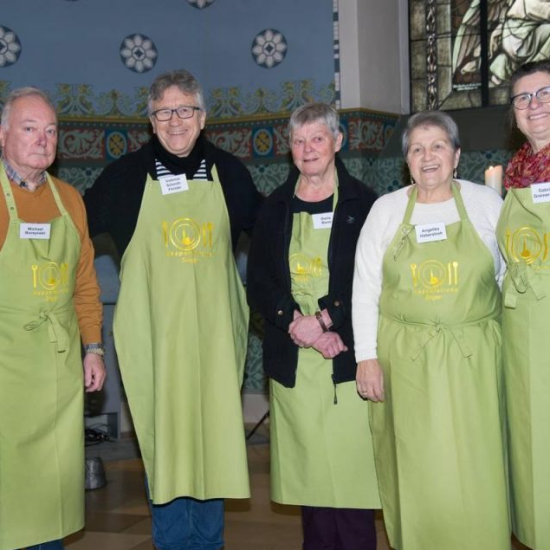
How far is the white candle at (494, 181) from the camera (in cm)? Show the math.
Edge pixels: (499, 164), (499, 195)
Real span ≈ 12.7 cm
Apparent span = 195 − 164 = 31 px
Focal length ≈ 920 px
Distance = focal length × real span / apparent span = 920 × 12.7 / 31 = 376.9 cm
